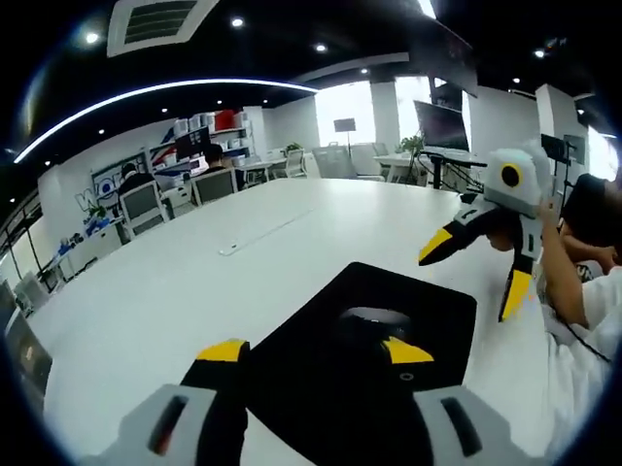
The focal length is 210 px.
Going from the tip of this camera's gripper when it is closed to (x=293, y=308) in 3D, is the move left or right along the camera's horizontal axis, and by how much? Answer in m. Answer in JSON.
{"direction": "left", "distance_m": 0.024}

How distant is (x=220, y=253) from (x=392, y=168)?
7.188 ft

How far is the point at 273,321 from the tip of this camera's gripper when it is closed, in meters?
0.126

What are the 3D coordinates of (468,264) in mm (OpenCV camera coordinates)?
(260, 30, 273)

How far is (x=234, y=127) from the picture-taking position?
172.30 inches

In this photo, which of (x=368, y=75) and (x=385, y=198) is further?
(x=368, y=75)

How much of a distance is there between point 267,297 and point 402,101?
516.7 cm

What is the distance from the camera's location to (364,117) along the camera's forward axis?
168.01 inches

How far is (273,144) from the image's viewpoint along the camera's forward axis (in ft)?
19.459

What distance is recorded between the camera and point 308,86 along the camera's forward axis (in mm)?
4182

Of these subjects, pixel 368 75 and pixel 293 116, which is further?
pixel 293 116

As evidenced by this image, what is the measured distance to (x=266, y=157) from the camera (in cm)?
396.3

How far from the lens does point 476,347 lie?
0.488 feet

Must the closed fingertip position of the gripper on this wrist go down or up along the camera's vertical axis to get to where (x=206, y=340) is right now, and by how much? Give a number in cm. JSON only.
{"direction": "down", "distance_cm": 6.5}

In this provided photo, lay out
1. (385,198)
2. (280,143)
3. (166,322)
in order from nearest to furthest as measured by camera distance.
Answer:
(166,322) → (385,198) → (280,143)

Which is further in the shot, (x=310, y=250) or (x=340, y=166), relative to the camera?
(x=340, y=166)

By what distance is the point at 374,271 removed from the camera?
29.8 centimetres

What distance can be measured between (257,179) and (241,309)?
13.809 ft

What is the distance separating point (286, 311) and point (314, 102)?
601.5 centimetres

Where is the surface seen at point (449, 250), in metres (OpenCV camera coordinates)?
(0.147, 0.005, 0.188)

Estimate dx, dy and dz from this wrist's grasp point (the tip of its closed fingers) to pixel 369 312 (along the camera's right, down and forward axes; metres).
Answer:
(0.058, 0.015, 0.068)

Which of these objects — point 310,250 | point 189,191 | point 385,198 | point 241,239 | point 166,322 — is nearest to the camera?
point 166,322

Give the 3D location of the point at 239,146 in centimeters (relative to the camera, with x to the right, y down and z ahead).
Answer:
(-197.2, -263.5, 465.0)

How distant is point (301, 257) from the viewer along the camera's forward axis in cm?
35.9

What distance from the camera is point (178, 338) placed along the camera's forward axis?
206 mm

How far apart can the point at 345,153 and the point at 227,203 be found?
60.70 inches

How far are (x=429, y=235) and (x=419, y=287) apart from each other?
0.177 m
